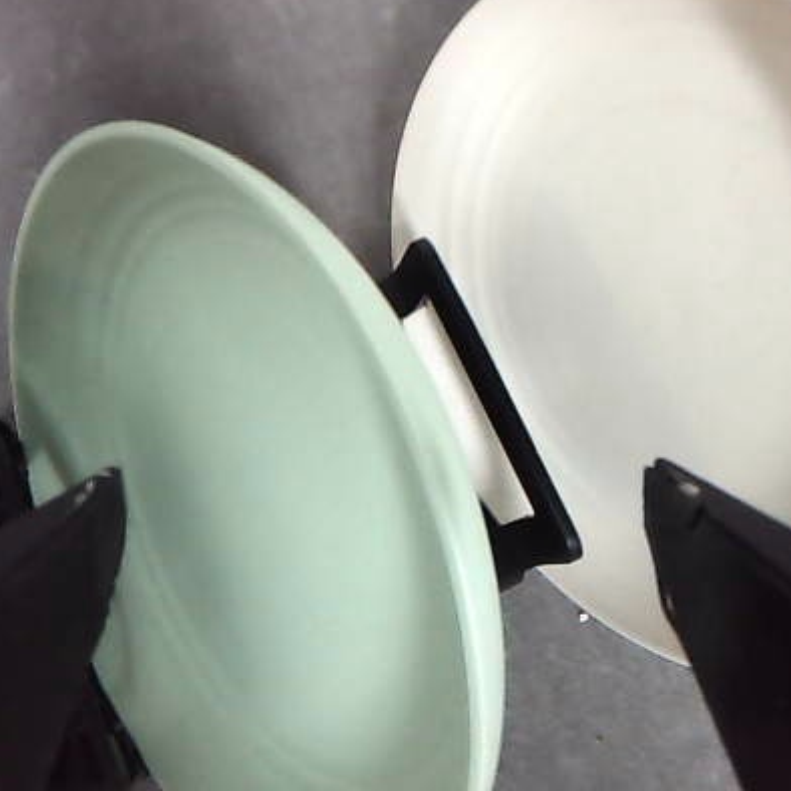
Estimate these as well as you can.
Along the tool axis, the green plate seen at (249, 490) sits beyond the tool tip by 95 mm.
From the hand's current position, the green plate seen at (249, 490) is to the left.
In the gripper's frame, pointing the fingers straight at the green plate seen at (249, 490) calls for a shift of 36 mm left and 58 mm down.
